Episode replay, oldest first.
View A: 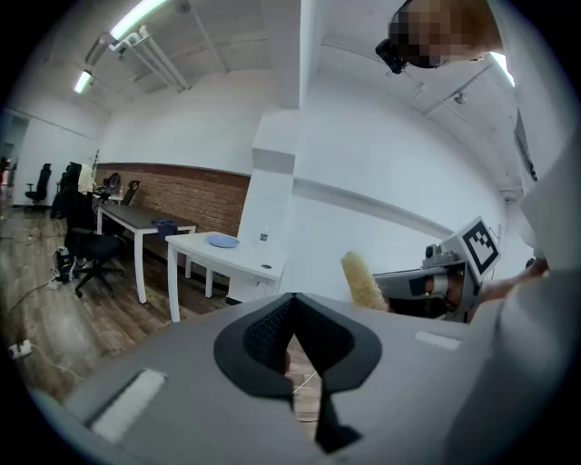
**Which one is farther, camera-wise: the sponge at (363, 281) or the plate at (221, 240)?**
plate

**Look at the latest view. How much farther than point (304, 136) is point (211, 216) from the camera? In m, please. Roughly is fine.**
0.3

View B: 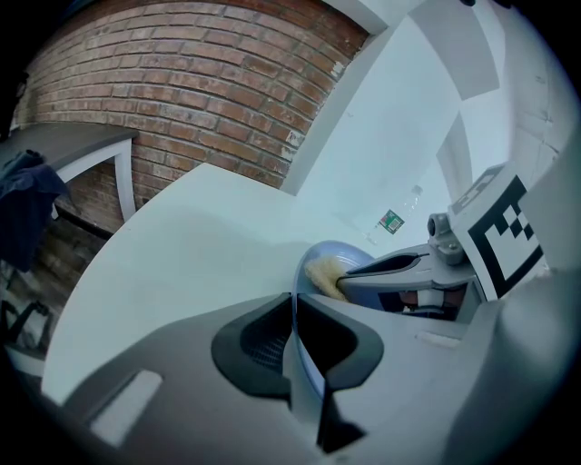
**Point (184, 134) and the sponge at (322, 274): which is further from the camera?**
point (184, 134)

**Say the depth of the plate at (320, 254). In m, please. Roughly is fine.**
0.2

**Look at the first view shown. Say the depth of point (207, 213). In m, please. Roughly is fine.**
1.5

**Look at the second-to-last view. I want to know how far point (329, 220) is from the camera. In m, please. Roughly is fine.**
1.4

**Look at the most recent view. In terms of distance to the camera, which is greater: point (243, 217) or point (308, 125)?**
point (308, 125)

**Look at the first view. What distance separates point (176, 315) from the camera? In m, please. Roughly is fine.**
0.8

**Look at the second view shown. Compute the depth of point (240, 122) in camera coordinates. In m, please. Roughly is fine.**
0.4

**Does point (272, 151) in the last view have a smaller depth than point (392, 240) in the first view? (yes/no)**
yes

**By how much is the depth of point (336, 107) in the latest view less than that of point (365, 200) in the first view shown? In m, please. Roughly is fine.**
1.1

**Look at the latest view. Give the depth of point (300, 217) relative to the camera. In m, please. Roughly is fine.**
0.3

